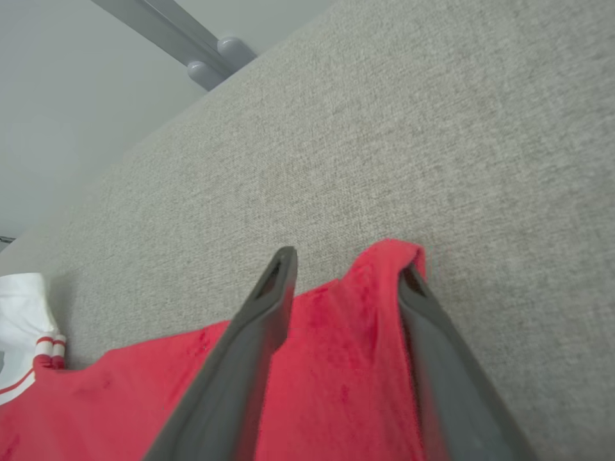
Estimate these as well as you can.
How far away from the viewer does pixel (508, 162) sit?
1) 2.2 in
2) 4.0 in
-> 2) 4.0 in
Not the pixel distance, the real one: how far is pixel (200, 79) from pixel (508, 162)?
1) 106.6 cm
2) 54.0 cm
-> 2) 54.0 cm
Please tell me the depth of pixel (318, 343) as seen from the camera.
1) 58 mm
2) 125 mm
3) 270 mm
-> 2) 125 mm
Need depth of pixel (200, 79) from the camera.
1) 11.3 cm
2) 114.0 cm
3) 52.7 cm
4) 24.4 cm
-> 3) 52.7 cm
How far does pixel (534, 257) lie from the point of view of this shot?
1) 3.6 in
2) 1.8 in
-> 1) 3.6 in
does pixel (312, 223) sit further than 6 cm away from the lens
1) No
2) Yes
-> 2) Yes
